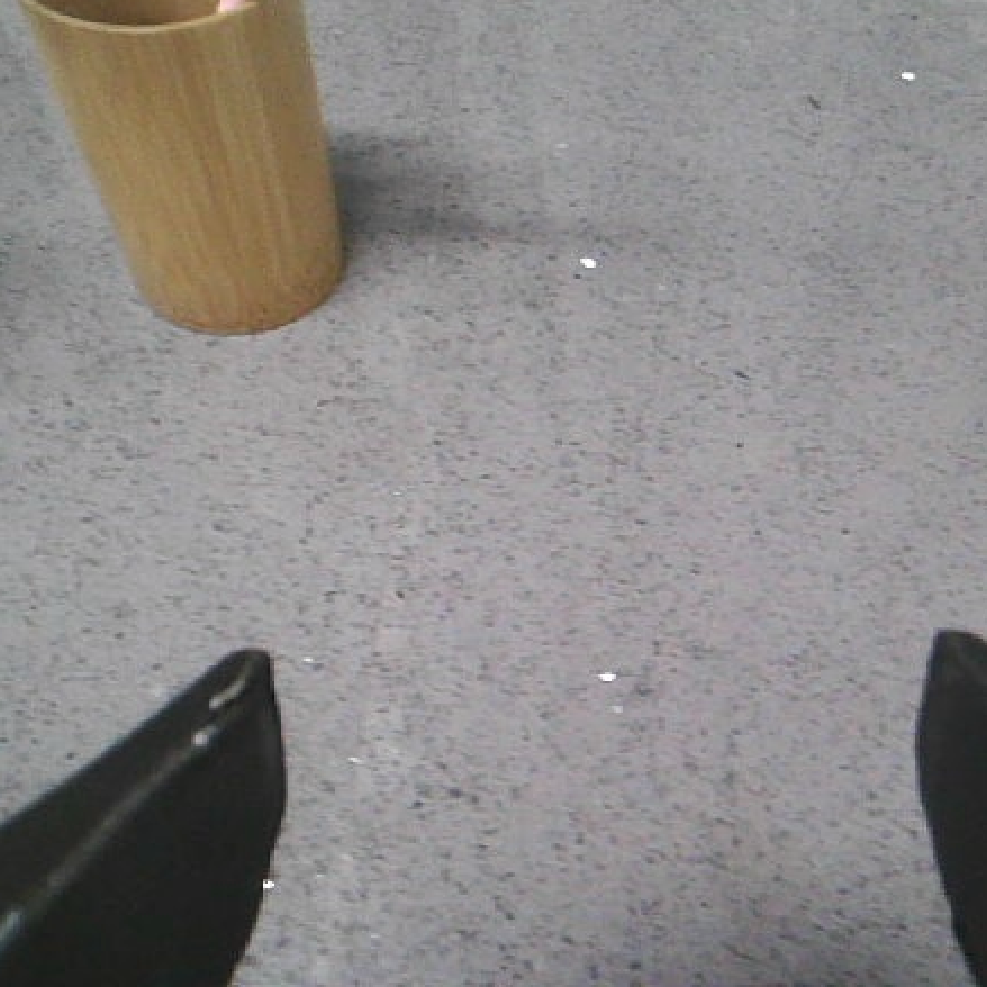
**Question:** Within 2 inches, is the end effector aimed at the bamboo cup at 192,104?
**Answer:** no

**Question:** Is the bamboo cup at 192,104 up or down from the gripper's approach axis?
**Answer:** up

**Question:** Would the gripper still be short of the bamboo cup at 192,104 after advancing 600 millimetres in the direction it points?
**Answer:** no

